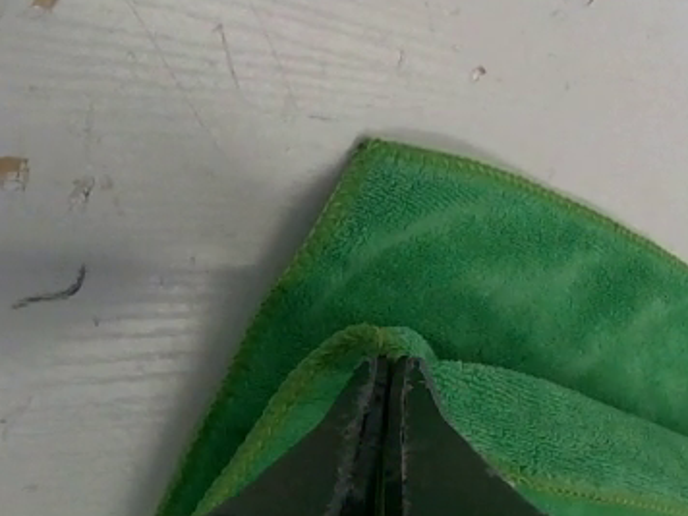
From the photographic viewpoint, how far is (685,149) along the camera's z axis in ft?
0.779

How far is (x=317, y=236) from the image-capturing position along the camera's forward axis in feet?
0.627

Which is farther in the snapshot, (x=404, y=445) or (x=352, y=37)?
(x=352, y=37)

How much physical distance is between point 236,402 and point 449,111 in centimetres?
9.4

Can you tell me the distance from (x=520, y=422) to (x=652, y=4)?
5.13 inches

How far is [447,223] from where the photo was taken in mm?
207

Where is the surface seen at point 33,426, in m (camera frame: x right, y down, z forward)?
(-0.070, 0.038, 0.180)

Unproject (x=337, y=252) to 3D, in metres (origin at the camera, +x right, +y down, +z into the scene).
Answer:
(-0.001, -0.002, 0.194)

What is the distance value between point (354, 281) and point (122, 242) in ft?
0.191

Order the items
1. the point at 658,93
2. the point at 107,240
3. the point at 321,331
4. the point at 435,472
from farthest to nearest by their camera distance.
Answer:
1. the point at 658,93
2. the point at 321,331
3. the point at 107,240
4. the point at 435,472

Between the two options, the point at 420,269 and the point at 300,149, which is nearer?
the point at 300,149

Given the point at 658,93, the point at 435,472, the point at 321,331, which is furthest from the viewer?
the point at 658,93

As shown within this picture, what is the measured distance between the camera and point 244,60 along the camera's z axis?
0.174 m

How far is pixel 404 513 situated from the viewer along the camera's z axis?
0.076 m

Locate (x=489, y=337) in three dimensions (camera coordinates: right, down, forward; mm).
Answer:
(44, 24, 225)

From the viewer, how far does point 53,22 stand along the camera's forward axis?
157 mm

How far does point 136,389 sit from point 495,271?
102 millimetres

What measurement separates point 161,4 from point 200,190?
41 millimetres

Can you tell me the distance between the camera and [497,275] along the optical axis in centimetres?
21.9

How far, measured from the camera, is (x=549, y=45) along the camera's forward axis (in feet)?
0.672

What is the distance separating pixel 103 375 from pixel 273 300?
43mm

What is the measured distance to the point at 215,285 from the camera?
0.187 metres

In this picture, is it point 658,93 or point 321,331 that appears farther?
point 658,93
